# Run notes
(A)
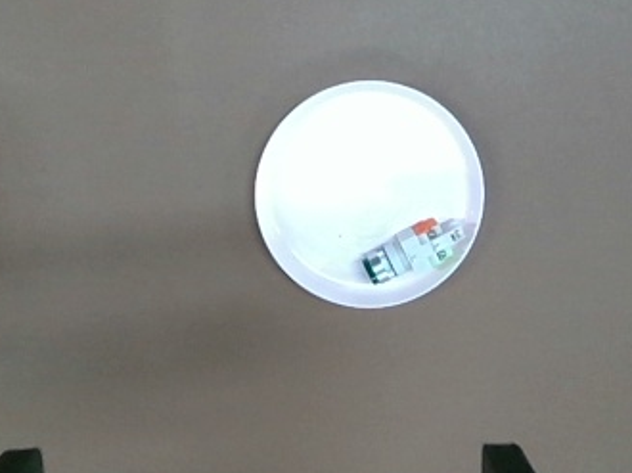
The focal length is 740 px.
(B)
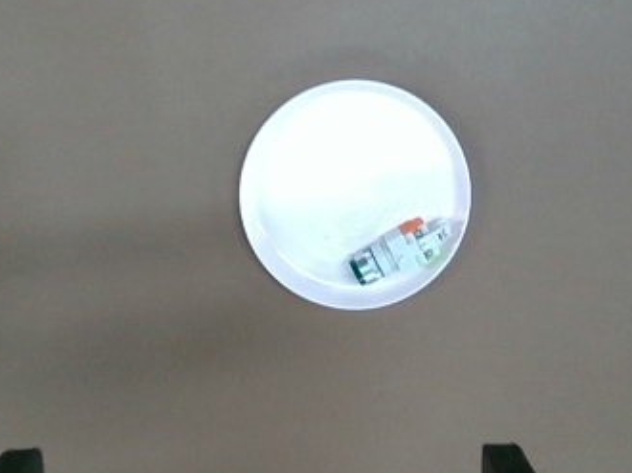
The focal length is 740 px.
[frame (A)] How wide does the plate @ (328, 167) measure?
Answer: It's about 0.187 m across.
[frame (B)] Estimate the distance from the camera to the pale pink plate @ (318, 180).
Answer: The pale pink plate @ (318, 180) sits about 0.607 m away.
